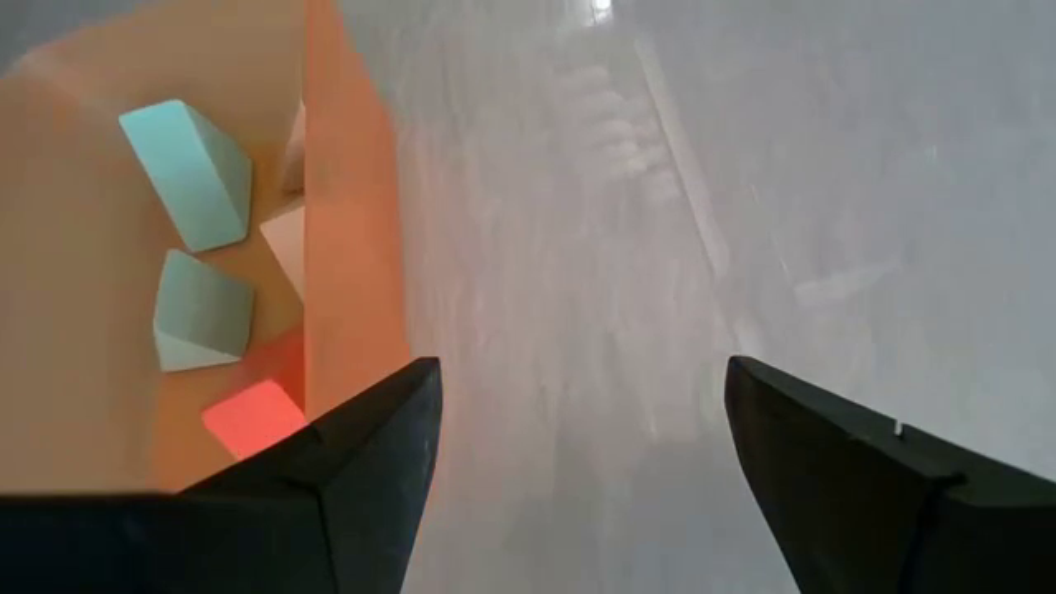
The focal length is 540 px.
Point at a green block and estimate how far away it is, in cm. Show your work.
Location: (195, 164)
Endpoints: (157, 190), (237, 147)
Apparent size = √((237 - 157)² + (190 - 147)²) = 91 px
Real size ≈ 3.5 cm
Depth = focal length × real size / apparent size = 540 × 3.5 / 91 = 20.8 cm
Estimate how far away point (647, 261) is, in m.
0.183
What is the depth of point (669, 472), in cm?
15.9
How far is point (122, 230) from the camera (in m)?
0.218
